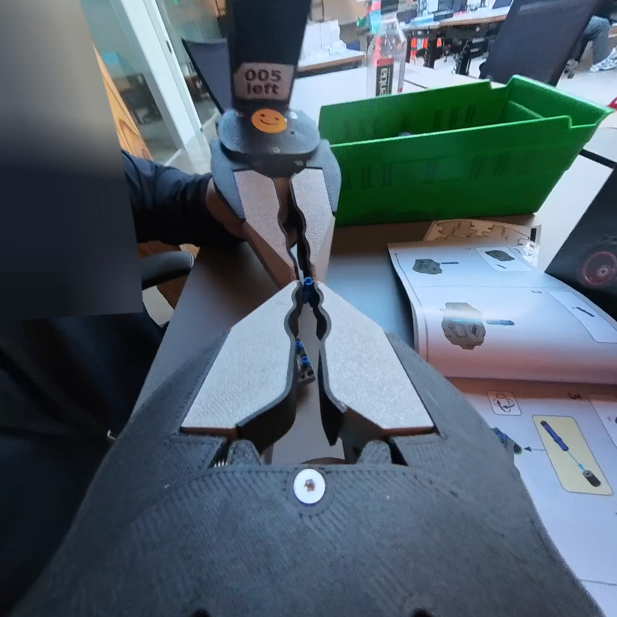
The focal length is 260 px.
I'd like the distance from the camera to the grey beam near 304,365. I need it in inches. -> 7.8 in
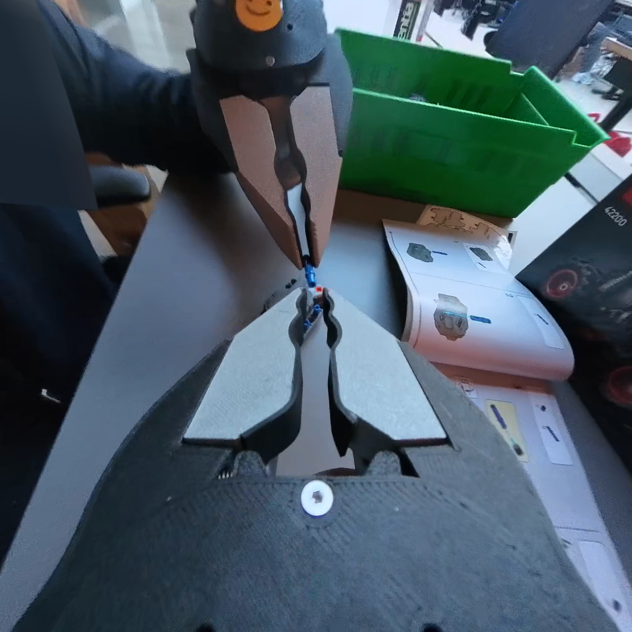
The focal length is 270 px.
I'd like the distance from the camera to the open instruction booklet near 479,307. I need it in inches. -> 8.2 in
